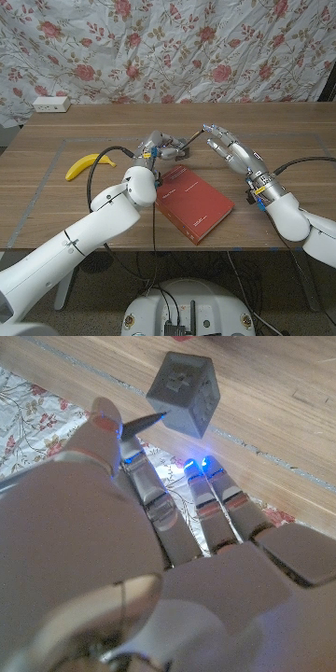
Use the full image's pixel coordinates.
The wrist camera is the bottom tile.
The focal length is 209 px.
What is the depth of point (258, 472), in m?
0.408
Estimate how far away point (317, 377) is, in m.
0.169
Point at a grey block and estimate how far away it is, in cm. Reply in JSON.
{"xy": [184, 394], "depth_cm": 20.8}
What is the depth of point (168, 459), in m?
0.598
